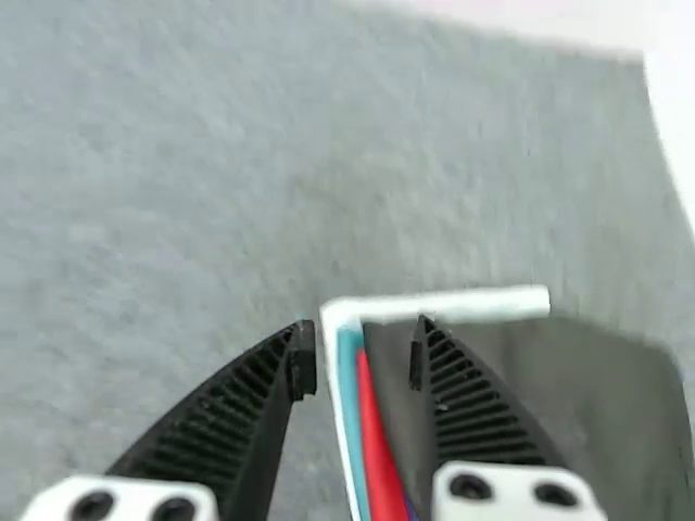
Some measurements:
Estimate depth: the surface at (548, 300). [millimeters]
About 377 millimeters.
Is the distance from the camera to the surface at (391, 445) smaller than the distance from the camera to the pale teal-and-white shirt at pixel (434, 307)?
Yes.
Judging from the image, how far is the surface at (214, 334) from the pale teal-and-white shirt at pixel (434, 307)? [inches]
About 5.7 inches.
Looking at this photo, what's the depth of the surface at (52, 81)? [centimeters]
About 28.5 centimeters.
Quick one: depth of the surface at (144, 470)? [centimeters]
About 8.0 centimeters.
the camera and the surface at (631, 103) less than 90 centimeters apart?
Yes.
